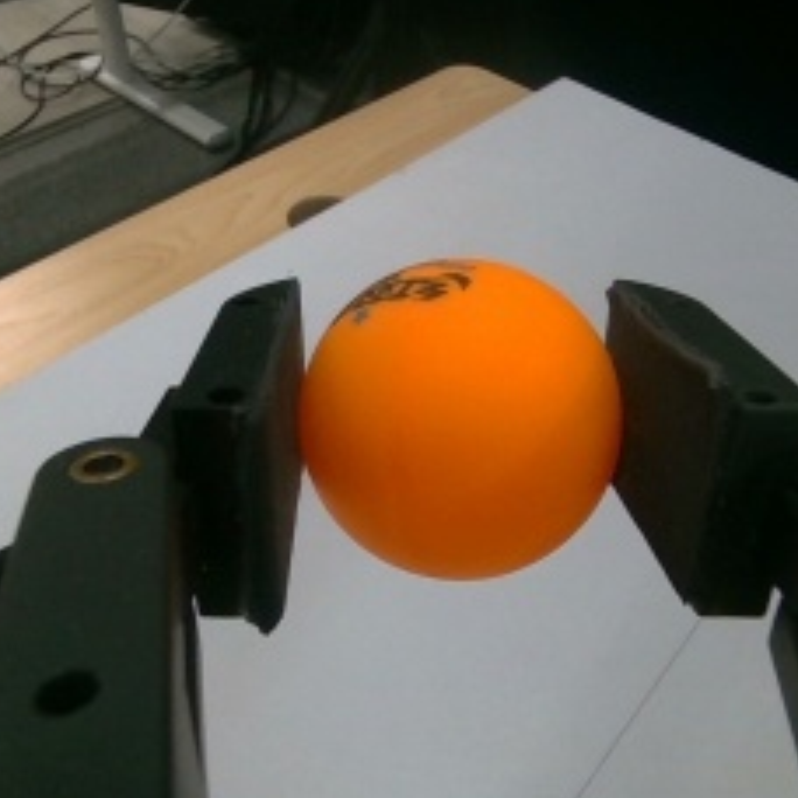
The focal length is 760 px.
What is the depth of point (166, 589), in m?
0.061
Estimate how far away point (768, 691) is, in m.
0.283
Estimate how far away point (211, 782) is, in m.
0.247
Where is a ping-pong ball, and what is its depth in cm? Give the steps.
Location: (460, 411)
Edge pixels: (320, 488), (602, 347)
Size in pixels = √((602 - 320)² + (488 - 347)²) = 315 px
True size ≈ 4.3 cm
Distance = focal length × true size / size in pixels = 760 × 4.3 / 315 = 10.4 cm
